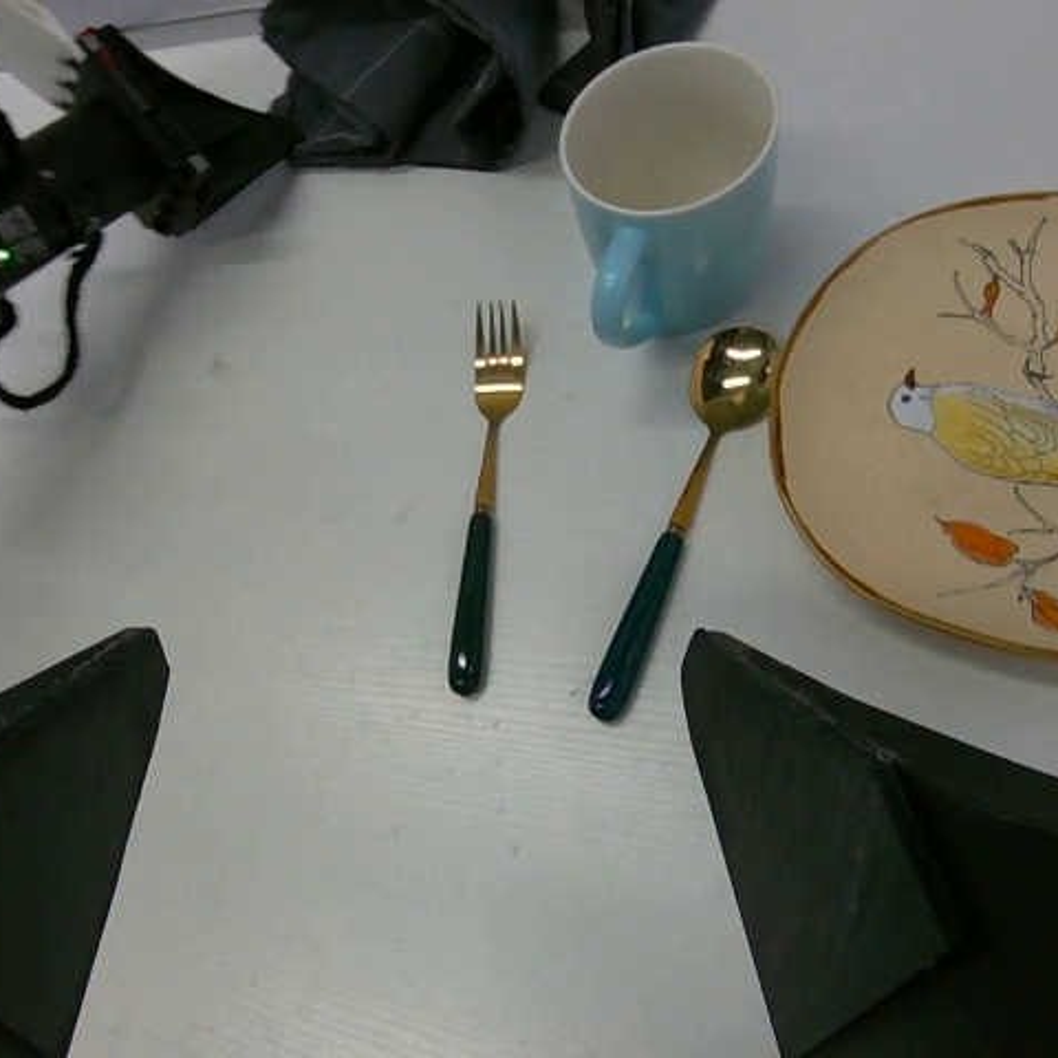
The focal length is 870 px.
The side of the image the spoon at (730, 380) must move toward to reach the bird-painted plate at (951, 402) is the right.
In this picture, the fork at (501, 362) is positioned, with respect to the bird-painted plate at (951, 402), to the left.
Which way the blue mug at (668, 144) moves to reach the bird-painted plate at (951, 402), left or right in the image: right.
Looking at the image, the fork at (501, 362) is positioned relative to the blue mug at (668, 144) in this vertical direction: down.
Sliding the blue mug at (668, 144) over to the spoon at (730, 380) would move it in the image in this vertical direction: down.
